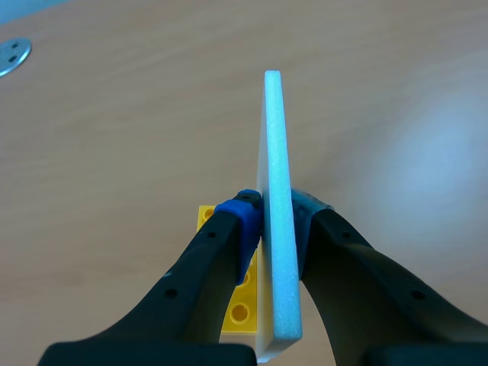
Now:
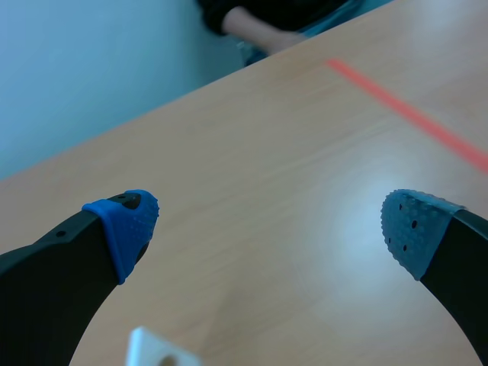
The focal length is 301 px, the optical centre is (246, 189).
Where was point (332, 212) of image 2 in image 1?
out of view
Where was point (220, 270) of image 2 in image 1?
[362, 130]
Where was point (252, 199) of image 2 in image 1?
[415, 47]
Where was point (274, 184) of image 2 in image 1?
[455, 30]
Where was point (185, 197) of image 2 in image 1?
[311, 35]
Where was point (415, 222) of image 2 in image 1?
on the gripper
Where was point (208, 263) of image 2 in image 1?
[344, 119]
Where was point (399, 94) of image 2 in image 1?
out of view
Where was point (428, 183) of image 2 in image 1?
out of view
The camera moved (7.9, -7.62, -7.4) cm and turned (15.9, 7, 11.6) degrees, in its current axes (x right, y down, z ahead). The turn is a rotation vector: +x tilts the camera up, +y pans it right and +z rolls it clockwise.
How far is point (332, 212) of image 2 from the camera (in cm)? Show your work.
Same point in image 1: out of view, so can't triangulate
Depth ≈ 31.5 cm
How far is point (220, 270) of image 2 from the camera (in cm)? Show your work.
Same point in image 1: (362, 130)
Lens distortion: small
Corrected for the turn = (362, 130) rotated by (-15.9, -7, -11.6) degrees = (314, 197)
Shift in x = 314 - 220 = 94 px
Pixels from centre = 314 - 246 = 68 px
Depth = (focal length * move right - pixels from centre * move ahead) / shift = (301 * 7.9 - 68 * (-7.4)) / 94 = (2377.9 - (-503.2)) / 94 = 2881.1 / 94 = 30.6 cm
